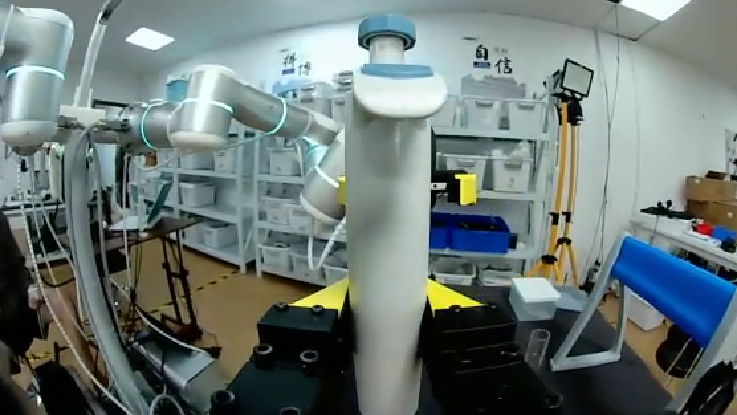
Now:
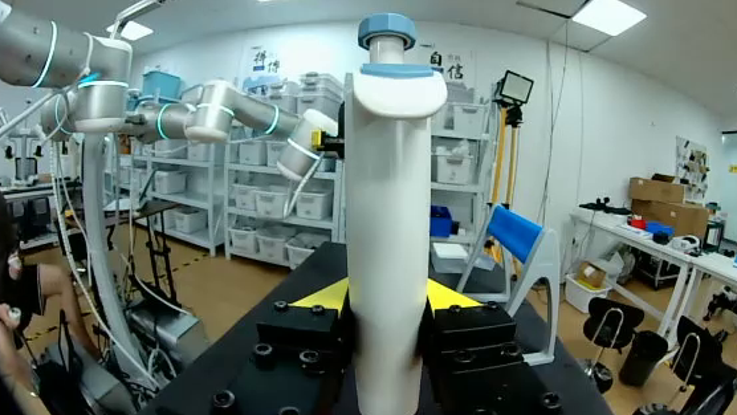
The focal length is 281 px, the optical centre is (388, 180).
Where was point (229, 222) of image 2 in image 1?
[260, 237]
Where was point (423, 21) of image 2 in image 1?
[466, 13]
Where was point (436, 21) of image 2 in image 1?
[480, 12]
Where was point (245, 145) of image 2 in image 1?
[276, 154]
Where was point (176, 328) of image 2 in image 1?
[188, 368]
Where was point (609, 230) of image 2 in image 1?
[671, 236]
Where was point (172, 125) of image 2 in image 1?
[155, 127]
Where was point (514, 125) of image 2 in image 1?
[574, 122]
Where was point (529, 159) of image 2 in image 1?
[587, 161]
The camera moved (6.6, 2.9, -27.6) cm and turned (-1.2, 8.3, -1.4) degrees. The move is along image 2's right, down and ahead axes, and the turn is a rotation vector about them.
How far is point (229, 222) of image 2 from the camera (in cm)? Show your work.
Same point in image 1: (260, 237)
Lens distortion: too large to triangulate
Estimated depth ≈ 249.4 cm
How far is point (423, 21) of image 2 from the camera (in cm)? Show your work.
Same point in image 1: (466, 13)
Lens distortion: too large to triangulate
Estimated depth ≈ 263.0 cm
